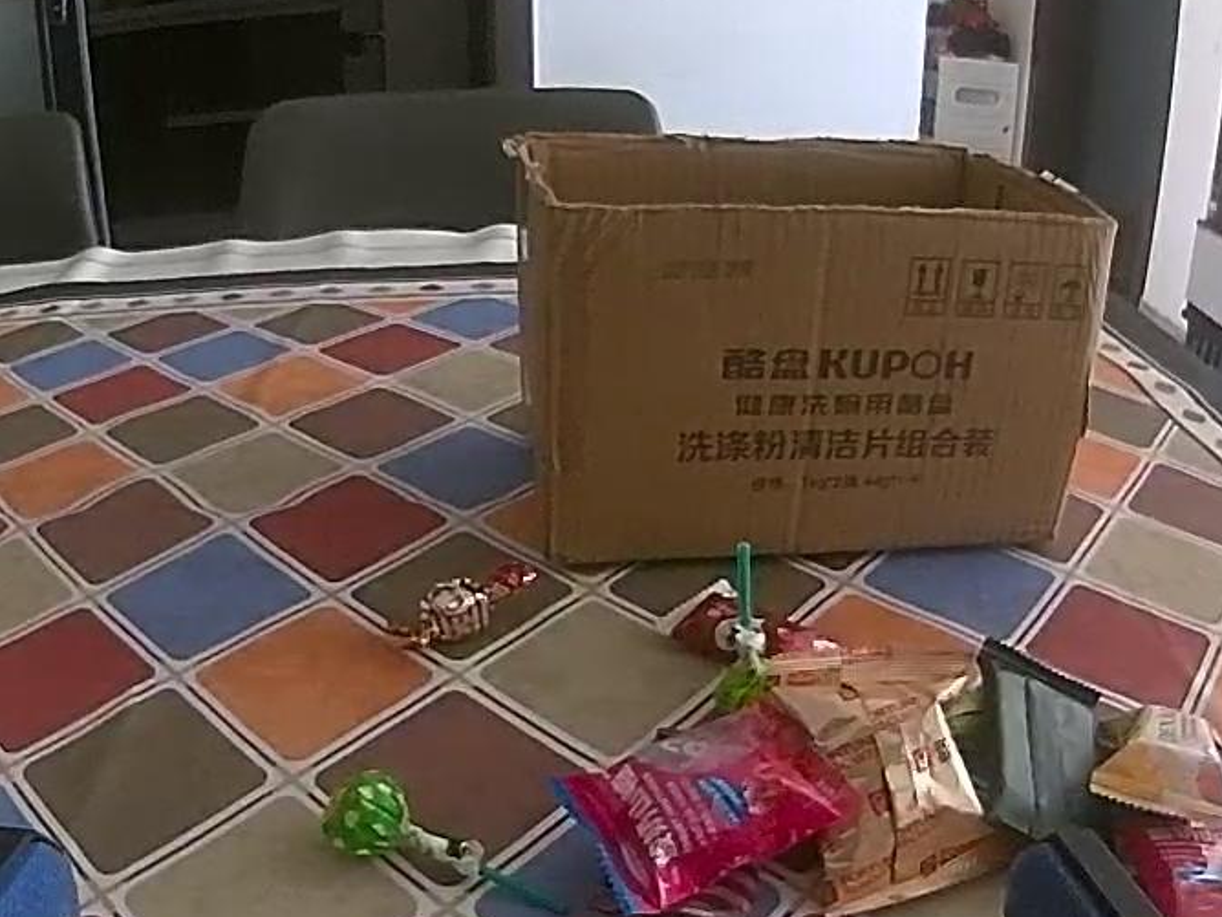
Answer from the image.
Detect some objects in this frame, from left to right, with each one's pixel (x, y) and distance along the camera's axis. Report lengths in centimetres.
green wrapped lollipop: [370, 817]; 31.8 cm
gray chair: [428, 160]; 93.6 cm
pink snack packet: [692, 808]; 29.6 cm
red wrapped candy: [703, 630]; 40.7 cm
green wrapped lollipop: [745, 678]; 36.7 cm
cardboard box: [811, 346]; 41.4 cm
brown snack packet: [919, 828]; 30.5 cm

